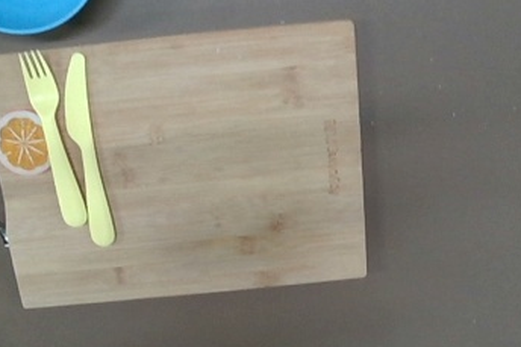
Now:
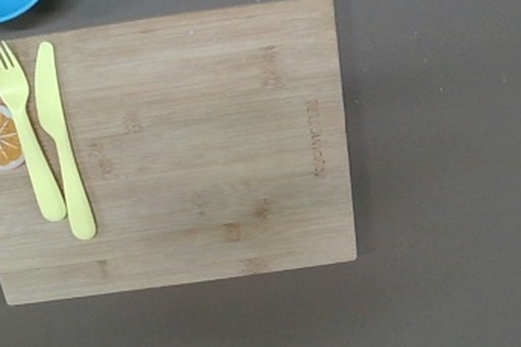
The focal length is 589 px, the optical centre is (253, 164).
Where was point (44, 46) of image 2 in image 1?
[77, 57]
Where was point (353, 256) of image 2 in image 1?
[363, 273]
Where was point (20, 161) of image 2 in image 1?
[46, 167]
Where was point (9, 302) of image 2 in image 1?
[25, 305]
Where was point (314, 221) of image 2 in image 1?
[326, 237]
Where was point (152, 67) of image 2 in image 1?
[178, 81]
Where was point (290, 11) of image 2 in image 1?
[312, 34]
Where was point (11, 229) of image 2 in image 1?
[32, 233]
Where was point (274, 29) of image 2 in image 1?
[297, 50]
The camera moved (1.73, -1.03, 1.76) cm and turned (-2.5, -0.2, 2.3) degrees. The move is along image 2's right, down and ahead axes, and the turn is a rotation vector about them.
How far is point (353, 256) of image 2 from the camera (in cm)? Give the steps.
In image 1: (363, 273)
Lens distortion: small
Without the rotation = (363, 273) rotated by (2.5, 0.2, -2.3) degrees = (368, 242)
Disparity in x = 368 - 353 = 15 px
Pixels from centre = 368 - 253 = 115 px
Depth = (focal length * move right - pixels from centre * move ahead) / disparity = (589 * 1.73 - 115 * 1.76) / 15 = (1018.97 - 202.4) / 15 = 816.57 / 15 = 54.4 cm
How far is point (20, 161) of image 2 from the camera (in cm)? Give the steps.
In image 1: (46, 167)
Lens distortion: small
Without the rotation = (46, 167) rotated by (2.5, 0.2, -2.3) degrees = (48, 150)
Disparity in x = 48 - 20 = 28 px
Pixels from centre = 48 - 253 = -205 px
Depth = (focal length * move right - pixels from centre * move ahead) / disparity = (589 * 1.73 - (-205) * 1.76) / 28 = (1018.97 - (-360.8)) / 28 = 1379.77 / 28 = 49.3 cm
